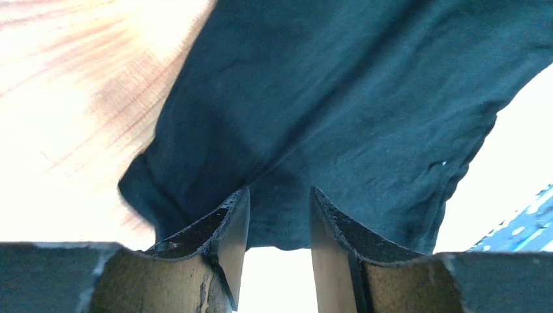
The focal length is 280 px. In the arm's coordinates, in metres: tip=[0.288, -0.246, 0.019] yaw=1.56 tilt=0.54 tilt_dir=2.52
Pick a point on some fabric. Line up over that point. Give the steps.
Fabric: at (338, 96)
Going straight down, the gripper lands at: (274, 185)
Offset right in the picture ~ 0.031 m
Offset up in the picture ~ 0.048 m
Picture right, in the arm's axes = (cos(yaw), sin(yaw)) = (cos(1.56), sin(1.56)) = (0.011, 1.000)
Picture up, in the arm's axes = (-sin(yaw), cos(yaw)) = (-1.000, 0.011)
Move = offset right * picture right + offset up * picture up = 0.031 * (0.011, 1.000) + 0.048 * (-1.000, 0.011) = (-0.048, 0.032) m
Target = tip + move = (0.288, -0.246) + (-0.048, 0.032) = (0.240, -0.214) m
Distance to move = sqrt((-0.048)**2 + 0.032**2) = 0.058 m
Lined up already (within 0.02 m)? 0.058 >= 0.02, so no
